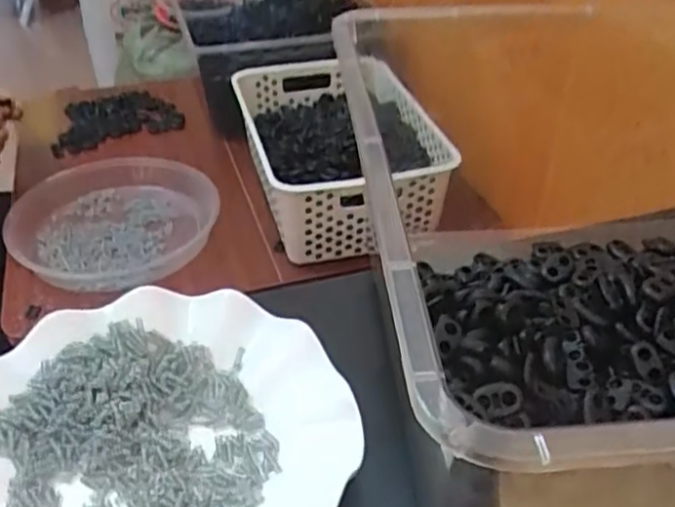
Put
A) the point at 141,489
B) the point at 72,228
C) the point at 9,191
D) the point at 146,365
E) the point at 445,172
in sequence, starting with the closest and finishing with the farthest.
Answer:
the point at 141,489 → the point at 146,365 → the point at 445,172 → the point at 72,228 → the point at 9,191

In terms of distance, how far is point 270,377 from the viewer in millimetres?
347

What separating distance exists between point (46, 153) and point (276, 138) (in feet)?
1.157

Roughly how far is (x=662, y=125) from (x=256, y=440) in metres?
0.450

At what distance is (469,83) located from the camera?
0.917m

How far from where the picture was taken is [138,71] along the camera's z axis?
1.497 m

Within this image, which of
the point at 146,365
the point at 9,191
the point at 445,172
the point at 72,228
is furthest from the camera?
the point at 9,191

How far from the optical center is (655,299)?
0.337 meters

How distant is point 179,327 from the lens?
36.5 centimetres

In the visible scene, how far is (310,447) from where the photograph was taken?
31.1 cm

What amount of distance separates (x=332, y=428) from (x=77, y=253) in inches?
22.61

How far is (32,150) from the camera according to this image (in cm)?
99.3

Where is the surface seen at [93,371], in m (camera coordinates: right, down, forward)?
(-0.117, 0.057, 0.330)

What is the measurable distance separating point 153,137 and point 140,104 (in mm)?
102

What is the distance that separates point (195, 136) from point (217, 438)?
0.793 meters

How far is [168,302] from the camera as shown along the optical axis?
37.4 centimetres

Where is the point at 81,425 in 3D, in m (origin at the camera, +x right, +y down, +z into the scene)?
(-0.118, 0.080, 0.317)

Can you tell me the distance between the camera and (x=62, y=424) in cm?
31.7

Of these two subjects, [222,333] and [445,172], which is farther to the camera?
[445,172]

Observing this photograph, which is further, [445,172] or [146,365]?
[445,172]

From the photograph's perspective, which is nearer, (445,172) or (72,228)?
(445,172)

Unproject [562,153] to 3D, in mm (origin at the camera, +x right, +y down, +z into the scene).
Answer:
(222, -99, 678)

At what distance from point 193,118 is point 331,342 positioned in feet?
2.460
